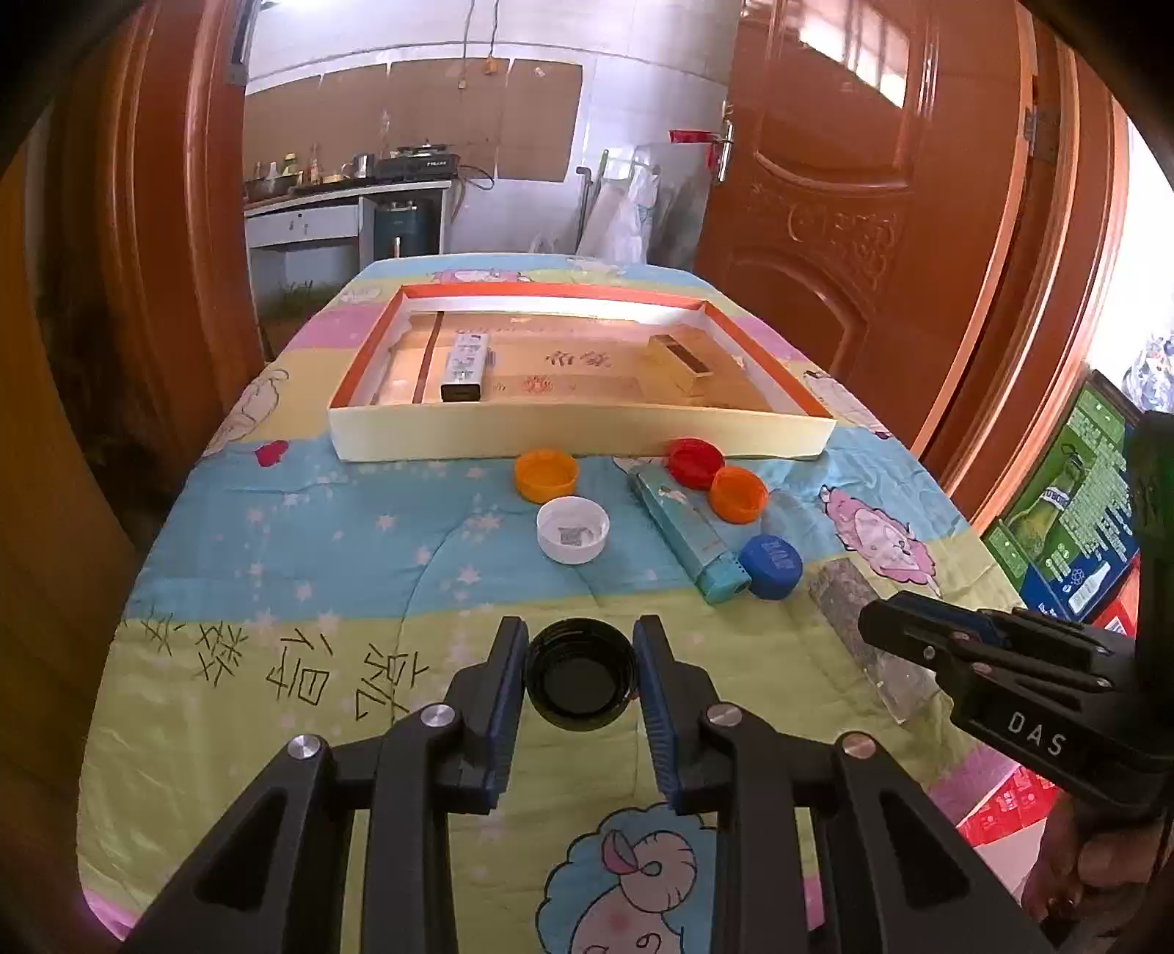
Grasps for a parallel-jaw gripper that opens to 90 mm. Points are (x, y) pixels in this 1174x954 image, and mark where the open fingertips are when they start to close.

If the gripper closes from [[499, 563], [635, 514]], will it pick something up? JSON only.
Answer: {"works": true}

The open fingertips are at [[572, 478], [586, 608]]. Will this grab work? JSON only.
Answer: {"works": false, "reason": "blocked"}

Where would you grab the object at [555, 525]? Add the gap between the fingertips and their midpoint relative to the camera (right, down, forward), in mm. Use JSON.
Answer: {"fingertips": [[511, 524], [630, 544]], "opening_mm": 52, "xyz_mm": [-5, 9, 193]}

